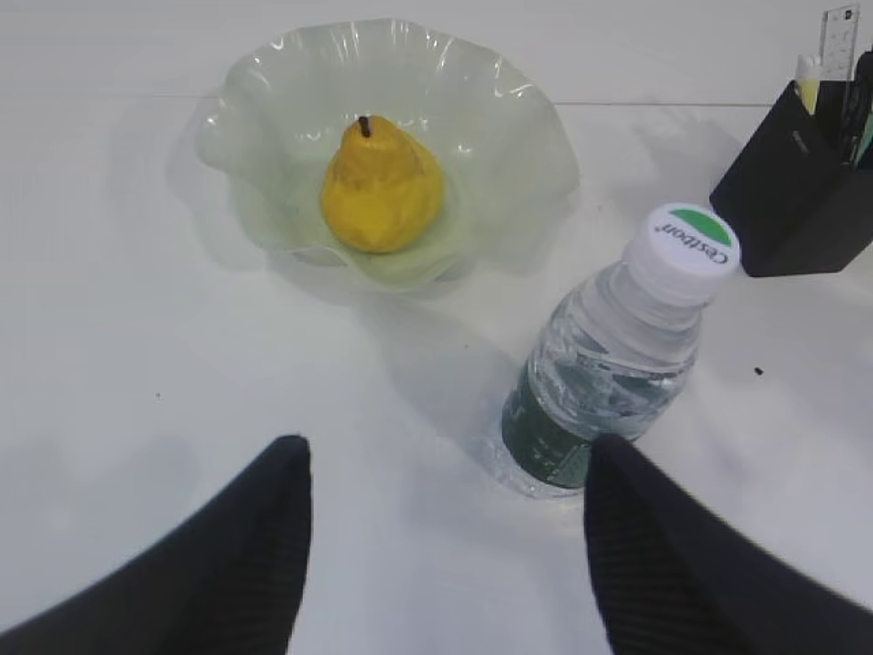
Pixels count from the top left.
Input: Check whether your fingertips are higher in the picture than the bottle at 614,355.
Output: No.
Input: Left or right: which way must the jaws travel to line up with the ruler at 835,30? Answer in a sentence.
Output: That's right.
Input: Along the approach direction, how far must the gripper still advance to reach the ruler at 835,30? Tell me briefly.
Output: Approximately 32.2 centimetres.
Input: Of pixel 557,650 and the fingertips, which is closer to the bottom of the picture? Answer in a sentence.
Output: Pixel 557,650 is nearer the bottom of the picture than the fingertips.
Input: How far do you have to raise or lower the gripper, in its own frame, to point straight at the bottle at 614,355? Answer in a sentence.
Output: The gripper should go 2.8 centimetres down.
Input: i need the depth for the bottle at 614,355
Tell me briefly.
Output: 24.2 centimetres from the camera.
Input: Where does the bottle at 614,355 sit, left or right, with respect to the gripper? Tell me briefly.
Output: right
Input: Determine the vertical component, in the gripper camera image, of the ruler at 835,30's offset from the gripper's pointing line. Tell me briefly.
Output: Should be 8.3 centimetres up.
